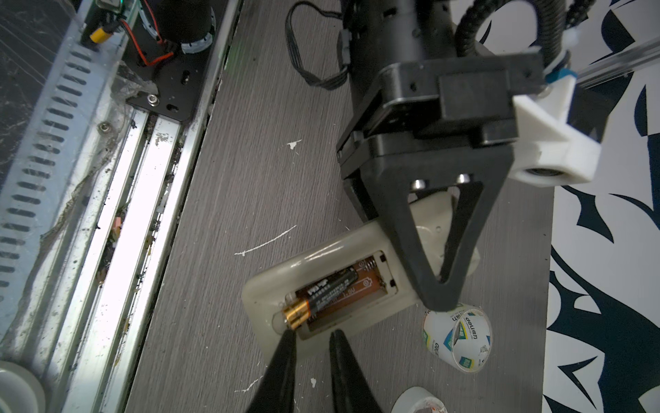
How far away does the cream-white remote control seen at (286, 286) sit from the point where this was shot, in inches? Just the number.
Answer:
4.6
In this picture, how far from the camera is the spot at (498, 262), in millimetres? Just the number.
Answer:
439
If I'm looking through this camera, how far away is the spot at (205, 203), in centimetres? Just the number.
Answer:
25.8
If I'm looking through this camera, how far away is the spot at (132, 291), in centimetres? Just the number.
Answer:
22.8
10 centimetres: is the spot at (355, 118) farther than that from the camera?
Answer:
Yep
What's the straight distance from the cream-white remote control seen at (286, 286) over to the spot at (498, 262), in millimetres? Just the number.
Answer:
490
